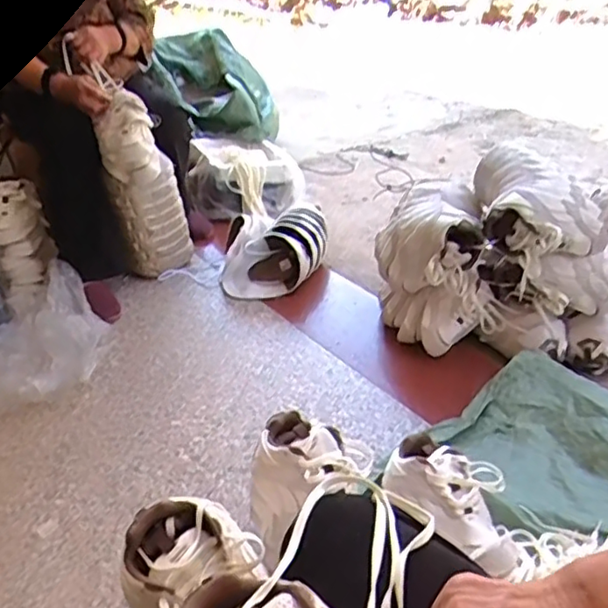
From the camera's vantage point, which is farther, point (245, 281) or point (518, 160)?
point (245, 281)

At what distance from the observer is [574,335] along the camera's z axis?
1299 millimetres

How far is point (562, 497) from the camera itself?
3.305 ft

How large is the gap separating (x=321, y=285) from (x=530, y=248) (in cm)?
57.6

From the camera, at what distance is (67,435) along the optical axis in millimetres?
1179

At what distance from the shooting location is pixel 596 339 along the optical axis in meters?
1.294

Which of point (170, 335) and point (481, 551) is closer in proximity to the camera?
point (481, 551)

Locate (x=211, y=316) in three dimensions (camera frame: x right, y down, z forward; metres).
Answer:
(-0.228, 0.031, 1.504)

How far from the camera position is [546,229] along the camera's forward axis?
1.176 m

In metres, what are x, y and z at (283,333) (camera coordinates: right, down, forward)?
(-0.049, 0.069, 1.439)

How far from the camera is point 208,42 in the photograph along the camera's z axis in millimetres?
2457

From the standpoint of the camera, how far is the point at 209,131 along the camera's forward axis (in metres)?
2.166

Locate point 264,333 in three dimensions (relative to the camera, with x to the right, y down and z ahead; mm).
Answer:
(-94, 69, 1434)

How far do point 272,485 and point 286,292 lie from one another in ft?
2.670

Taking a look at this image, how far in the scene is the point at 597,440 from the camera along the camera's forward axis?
3.453 ft

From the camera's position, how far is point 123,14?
1651 millimetres

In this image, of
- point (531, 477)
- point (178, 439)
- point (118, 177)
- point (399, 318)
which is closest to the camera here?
point (531, 477)

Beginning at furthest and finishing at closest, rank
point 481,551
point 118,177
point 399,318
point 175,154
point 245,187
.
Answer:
1. point 245,187
2. point 175,154
3. point 118,177
4. point 399,318
5. point 481,551

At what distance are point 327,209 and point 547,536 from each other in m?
1.558

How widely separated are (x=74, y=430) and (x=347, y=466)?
61.5cm

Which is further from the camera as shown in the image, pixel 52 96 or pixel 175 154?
pixel 175 154

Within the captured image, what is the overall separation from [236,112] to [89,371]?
116.5cm

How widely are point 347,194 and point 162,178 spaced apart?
92.5 cm
